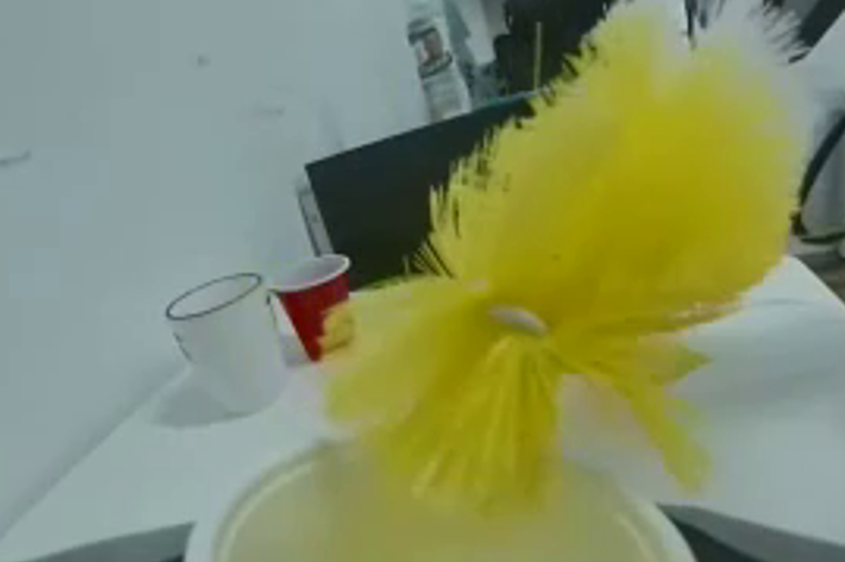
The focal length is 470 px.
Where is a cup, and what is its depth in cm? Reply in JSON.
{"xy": [221, 324], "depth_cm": 31.1}
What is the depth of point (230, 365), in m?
0.326
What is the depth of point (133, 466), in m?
0.303
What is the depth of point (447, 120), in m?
0.594
